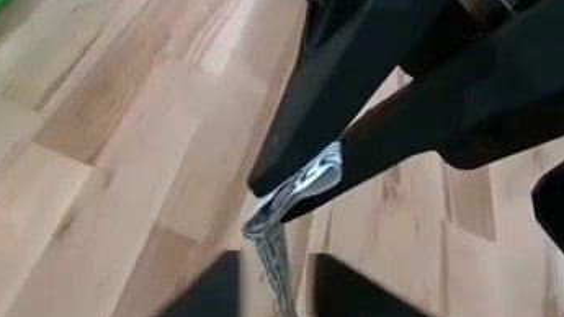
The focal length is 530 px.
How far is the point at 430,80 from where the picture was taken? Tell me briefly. The depth of the point at 430,80 is 4 inches.
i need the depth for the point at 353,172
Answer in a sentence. In this image, the depth of the point at 353,172 is roughly 4 inches.
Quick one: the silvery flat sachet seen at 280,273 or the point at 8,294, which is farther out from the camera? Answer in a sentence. Ranking the point at 8,294 and the silvery flat sachet seen at 280,273 by depth, the farther comes out as the point at 8,294.
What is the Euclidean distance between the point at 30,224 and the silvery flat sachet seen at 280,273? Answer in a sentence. The distance from the point at 30,224 to the silvery flat sachet seen at 280,273 is 8 inches.
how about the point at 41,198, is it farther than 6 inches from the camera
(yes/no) yes
